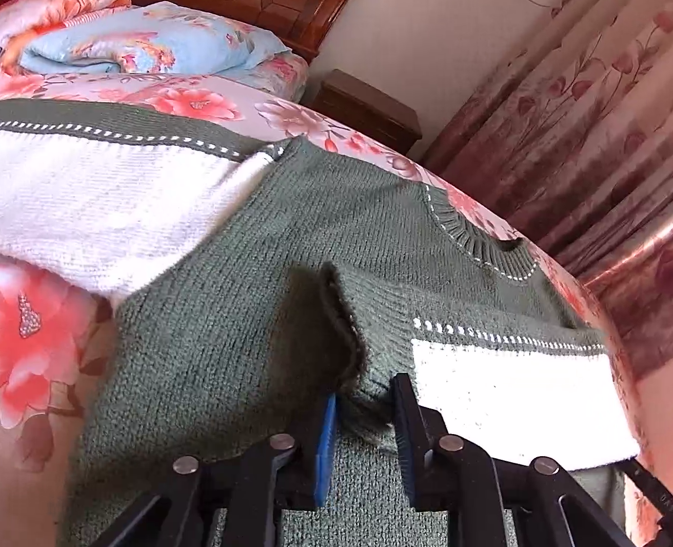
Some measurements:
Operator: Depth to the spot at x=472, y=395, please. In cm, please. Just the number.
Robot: 15
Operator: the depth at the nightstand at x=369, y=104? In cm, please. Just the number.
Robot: 115
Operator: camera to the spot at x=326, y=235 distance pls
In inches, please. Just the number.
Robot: 7
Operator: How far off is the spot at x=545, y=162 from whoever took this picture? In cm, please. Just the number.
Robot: 71
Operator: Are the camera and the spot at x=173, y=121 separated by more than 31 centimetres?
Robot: no
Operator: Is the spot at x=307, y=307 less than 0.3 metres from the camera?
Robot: yes
